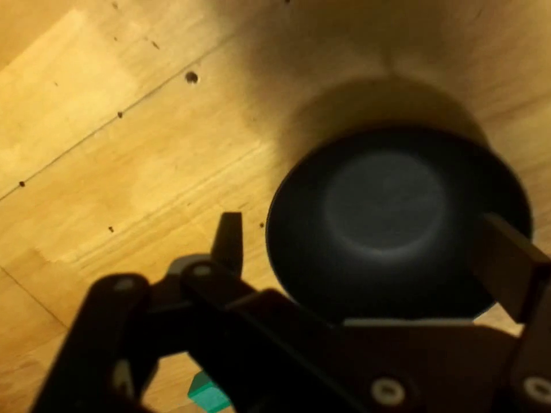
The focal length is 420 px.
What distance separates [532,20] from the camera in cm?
26.3

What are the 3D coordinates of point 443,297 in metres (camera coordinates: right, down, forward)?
(0.126, 0.069, 0.313)

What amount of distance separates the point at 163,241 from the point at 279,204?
140 mm

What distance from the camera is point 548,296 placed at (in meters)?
0.10

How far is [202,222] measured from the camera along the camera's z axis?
36.7 centimetres

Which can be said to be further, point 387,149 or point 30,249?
point 30,249

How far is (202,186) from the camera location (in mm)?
352

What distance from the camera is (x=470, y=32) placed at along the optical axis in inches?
10.69

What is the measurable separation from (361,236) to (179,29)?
0.21m

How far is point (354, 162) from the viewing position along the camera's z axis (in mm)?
315

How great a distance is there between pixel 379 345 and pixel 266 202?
10.39 inches

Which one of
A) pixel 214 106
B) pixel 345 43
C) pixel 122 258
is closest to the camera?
pixel 345 43

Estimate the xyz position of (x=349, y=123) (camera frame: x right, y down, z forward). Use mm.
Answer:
(55, -61, 309)

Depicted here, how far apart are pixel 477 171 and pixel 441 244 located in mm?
68

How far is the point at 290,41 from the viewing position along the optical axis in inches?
11.49

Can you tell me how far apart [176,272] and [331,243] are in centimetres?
23.3

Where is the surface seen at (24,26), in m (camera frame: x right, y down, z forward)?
(-0.187, -0.135, 0.319)

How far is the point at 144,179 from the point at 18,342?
0.918 ft

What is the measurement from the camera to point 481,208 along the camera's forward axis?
29.6cm

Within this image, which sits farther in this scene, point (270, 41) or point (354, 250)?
point (354, 250)

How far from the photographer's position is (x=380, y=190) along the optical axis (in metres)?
0.32

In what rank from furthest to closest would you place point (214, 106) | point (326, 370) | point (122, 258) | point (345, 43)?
point (122, 258) → point (214, 106) → point (345, 43) → point (326, 370)

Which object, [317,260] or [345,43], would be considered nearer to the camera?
[345,43]
